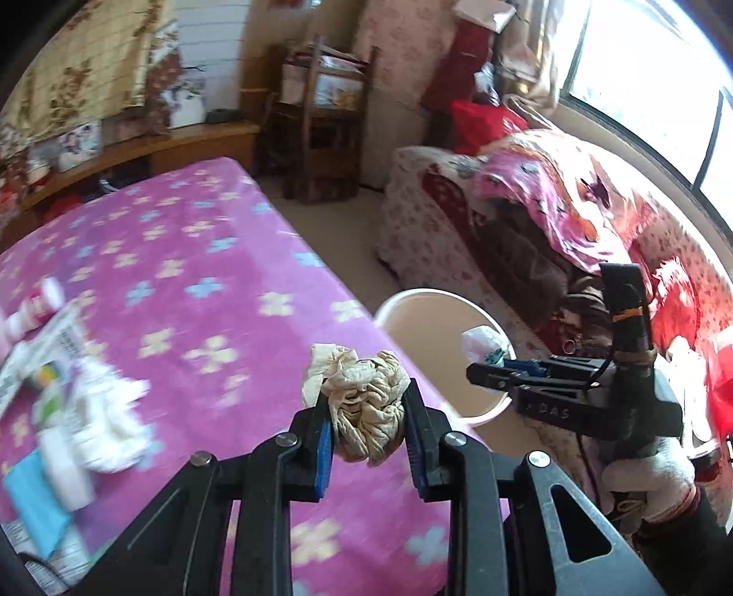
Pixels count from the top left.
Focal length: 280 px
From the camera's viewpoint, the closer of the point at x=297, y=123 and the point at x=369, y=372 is the point at x=369, y=372.
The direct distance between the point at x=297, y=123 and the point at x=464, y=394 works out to 51.8 inches.
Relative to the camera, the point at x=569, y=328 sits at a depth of 21.2 inches.
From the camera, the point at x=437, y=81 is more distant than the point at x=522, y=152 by 20.7 inches.
